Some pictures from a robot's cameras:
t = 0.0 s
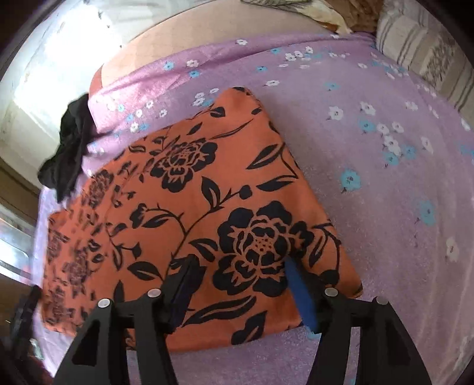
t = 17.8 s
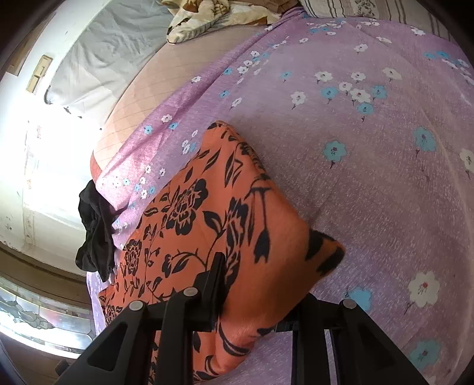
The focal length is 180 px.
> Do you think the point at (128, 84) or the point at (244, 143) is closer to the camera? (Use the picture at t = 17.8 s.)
The point at (244, 143).
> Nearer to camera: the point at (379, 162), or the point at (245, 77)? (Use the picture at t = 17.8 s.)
The point at (379, 162).
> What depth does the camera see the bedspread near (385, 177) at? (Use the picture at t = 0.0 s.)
12.9 cm.
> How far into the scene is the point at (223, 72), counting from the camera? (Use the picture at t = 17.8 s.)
31.9 cm.
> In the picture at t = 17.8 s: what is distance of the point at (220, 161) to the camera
17.5 cm.
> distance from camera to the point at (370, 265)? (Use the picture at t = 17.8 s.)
9.2 cm.
